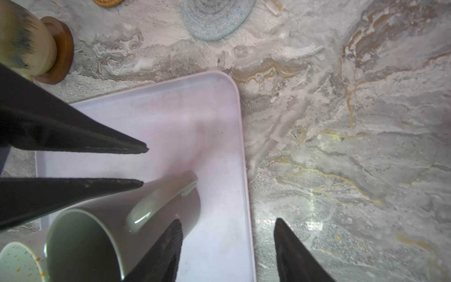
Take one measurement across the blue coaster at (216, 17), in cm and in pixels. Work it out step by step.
True size ~ 8.2 cm
Opposite edges: (183, 20), (244, 20)
Size in pixels = 244 - 183 = 61 px
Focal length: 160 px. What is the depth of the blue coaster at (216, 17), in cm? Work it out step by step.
Distance from the camera = focal length * true size / size in pixels = 160 * 8.2 / 61 = 21.5 cm
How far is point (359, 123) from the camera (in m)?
0.16
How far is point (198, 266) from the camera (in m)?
0.21
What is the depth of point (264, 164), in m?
0.19
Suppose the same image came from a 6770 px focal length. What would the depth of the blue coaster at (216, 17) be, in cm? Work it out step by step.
Distance from the camera = focal length * true size / size in pixels = 6770 * 8.2 / 61 = 910.1 cm
